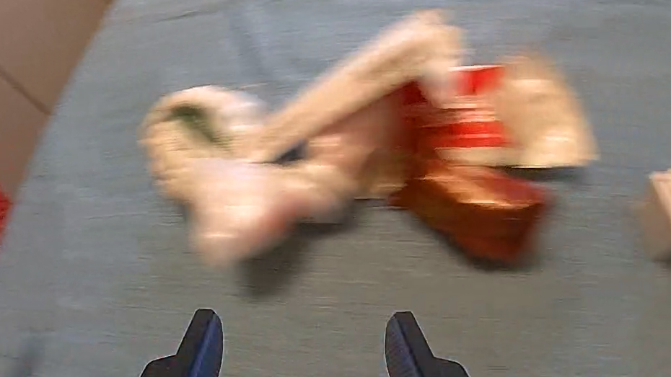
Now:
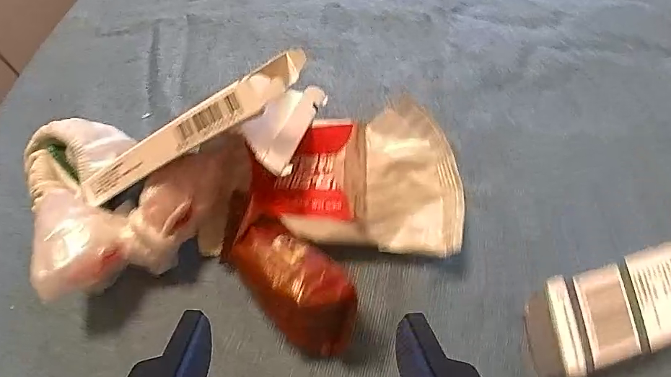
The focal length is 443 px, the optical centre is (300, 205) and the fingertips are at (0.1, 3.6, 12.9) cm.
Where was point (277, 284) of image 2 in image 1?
[471, 201]
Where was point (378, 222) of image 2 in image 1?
[529, 146]
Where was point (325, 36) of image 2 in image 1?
[409, 3]
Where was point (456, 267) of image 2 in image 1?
[579, 179]
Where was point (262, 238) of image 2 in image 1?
[440, 168]
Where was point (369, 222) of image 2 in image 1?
[524, 146]
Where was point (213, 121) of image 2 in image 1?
[387, 67]
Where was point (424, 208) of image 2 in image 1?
[558, 133]
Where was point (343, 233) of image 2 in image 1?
[502, 158]
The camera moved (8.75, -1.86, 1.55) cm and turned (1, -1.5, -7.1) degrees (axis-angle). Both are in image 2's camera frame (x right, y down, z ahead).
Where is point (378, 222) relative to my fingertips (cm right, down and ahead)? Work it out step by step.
Match in image 1: (529, 146)
Lens distortion: too large to triangulate
Depth by eye ≈ 18.2 cm
Right of the camera = (x − centre x) × depth / focal length = (378 − 300) × 18.2 / 443 = 3.2 cm
Down from the camera = (y − centre y) × depth / focal length = (222 − 205) × 18.2 / 443 = 0.7 cm
Offset = (right, down, depth) − fingertips = (3.2, 0.7, 18.2) − (0.1, 3.6, 12.9) = (3.1, -2.9, 5.3) cm
Would the fingertips close on that exact spot? no
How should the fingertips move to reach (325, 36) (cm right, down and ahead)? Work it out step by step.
Match in image 1: (409, 3)
Lens distortion: too large to triangulate
Depth by eye ≈ 27.1 cm
Right of the camera ≈ 1.6 cm
Down from the camera ≈ -10.9 cm
Offset = (right, down, depth) − fingertips = (1.6, -10.9, 27.1) − (0.1, 3.6, 12.9) = (1.5, -14.5, 14.2) cm
Would the fingertips close on that exact spot? no
